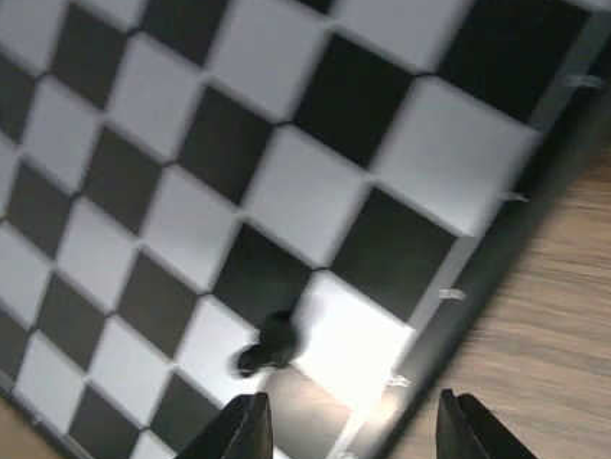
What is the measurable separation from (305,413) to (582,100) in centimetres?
12.2

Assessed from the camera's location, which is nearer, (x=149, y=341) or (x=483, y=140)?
(x=483, y=140)

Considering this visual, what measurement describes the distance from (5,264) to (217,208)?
0.357 ft

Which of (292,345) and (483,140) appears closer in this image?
(483,140)

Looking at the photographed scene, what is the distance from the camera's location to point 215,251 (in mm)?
186

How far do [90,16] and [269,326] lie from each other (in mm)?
122

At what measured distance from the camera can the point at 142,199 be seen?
0.20 m

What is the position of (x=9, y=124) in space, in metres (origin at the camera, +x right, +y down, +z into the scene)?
(-0.113, -0.040, 0.222)

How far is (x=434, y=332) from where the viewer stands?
156 millimetres

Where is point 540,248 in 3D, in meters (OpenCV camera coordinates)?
(0.067, 0.006, 0.156)

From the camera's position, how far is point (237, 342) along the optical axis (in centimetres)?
18.7

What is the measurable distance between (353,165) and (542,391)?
87mm

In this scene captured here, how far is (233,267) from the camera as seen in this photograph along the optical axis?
184 millimetres

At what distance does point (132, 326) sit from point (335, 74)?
4.61 inches

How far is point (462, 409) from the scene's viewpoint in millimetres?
84

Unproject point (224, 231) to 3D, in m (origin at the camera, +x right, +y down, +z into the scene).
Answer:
(-0.026, 0.001, 0.183)

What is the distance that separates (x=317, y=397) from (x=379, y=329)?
32mm

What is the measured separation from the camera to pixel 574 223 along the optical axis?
15.1 centimetres

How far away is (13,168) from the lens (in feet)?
0.74

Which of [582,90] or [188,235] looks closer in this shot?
[582,90]

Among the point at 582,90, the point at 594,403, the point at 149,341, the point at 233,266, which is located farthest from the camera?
the point at 149,341

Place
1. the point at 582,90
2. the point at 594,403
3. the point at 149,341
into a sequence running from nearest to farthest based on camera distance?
1. the point at 582,90
2. the point at 594,403
3. the point at 149,341

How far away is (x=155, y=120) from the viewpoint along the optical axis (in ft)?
0.62
